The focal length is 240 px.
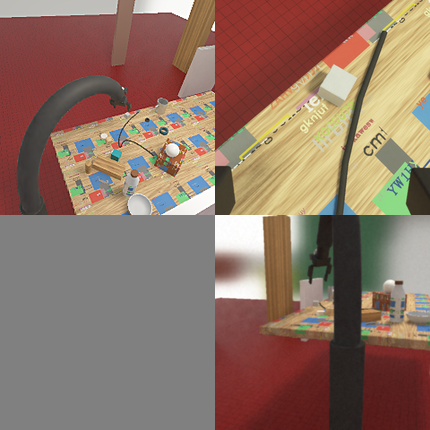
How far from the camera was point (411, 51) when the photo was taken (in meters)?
0.270

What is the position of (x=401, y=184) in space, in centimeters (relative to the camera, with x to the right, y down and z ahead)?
(7.8, 7.6, 23.1)

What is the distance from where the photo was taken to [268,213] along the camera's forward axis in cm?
21.1

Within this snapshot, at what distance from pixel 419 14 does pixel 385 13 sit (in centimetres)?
4.4

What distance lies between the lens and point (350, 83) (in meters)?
0.222

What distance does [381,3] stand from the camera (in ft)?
3.442

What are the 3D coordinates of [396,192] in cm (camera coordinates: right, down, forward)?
(7.2, 8.3, 22.8)

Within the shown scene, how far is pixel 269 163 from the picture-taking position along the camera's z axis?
22.2cm

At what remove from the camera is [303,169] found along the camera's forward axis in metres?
0.224

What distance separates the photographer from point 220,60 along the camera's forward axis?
0.897m

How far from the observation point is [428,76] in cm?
26.5

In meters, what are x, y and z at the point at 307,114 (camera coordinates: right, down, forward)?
(-0.015, 0.007, 0.238)

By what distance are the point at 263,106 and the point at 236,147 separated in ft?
2.181

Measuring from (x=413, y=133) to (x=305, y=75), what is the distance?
0.423ft

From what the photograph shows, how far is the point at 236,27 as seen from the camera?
938 millimetres
